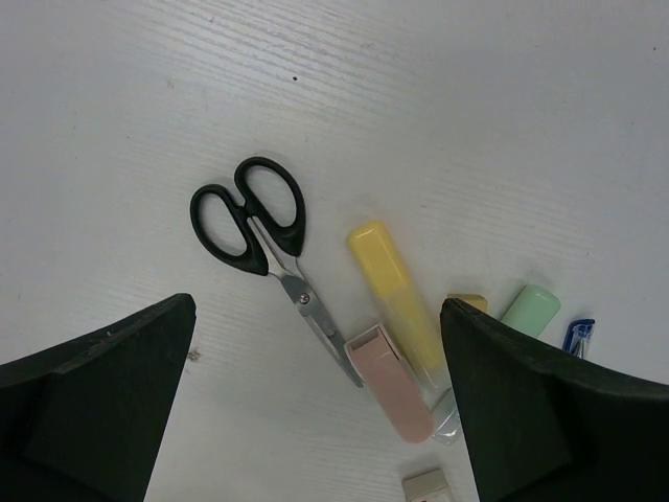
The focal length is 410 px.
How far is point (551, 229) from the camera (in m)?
0.248
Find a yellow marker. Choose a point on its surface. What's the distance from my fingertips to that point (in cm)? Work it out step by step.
Where the fingertips would meet: at (315, 304), depth ~ 14.9 cm
Yellow marker: at (412, 326), depth ~ 24.2 cm
Forward = object depth - fingertip depth = 24.2 - 14.9 = 9.3 cm
Right of the fingertips ~ 5.4 cm
Down from the fingertips ~ 2.4 cm
Straight-line distance = sqrt(forward**2 + right**2 + down**2) = sqrt(9.3**2 + 5.4**2 + 2.4**2) = 11.0 cm
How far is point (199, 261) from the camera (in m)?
0.243
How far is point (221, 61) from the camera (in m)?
0.221
